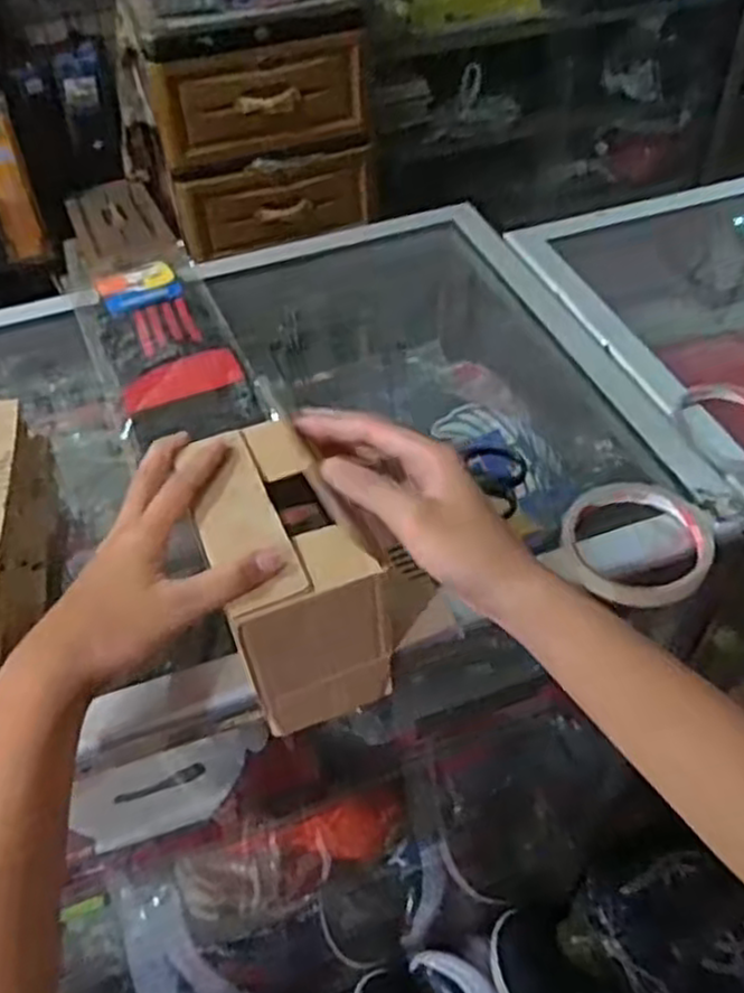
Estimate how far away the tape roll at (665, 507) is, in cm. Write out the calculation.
Endpoints: (559, 545), (716, 545)
Physical size ≈ 9.6 cm
Size in the image = 716 − 559 = 157 px
Focal length ≈ 800 px
Depth = focal length × physical size ÷ size in the image = 800 × 9.6 ÷ 157 = 48.9 cm
